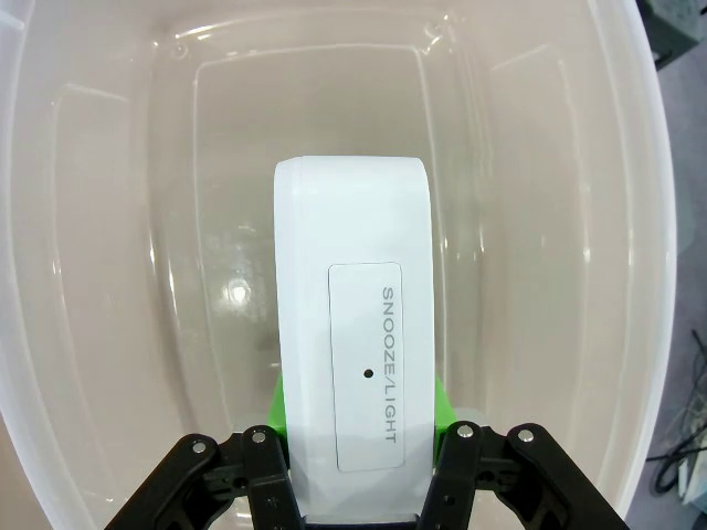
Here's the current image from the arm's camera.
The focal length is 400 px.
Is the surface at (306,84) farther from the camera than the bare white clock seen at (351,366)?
yes
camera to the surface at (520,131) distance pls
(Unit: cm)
about 16.0 cm
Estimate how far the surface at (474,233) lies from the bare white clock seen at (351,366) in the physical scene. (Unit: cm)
about 11.3 cm
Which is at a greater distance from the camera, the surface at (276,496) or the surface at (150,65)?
the surface at (150,65)
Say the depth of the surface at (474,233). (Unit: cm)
about 19.2 cm
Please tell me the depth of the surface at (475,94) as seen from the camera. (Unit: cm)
about 17.8 cm
